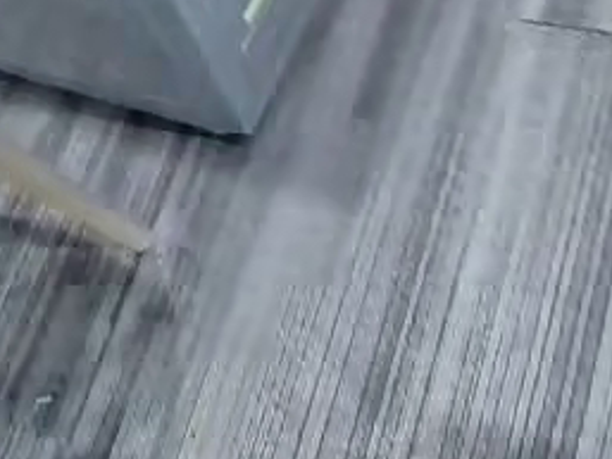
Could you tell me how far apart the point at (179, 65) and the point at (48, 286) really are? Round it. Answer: 0.24 m
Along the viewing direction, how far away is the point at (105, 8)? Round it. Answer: 0.47 m
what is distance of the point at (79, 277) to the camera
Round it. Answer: 0.64 m
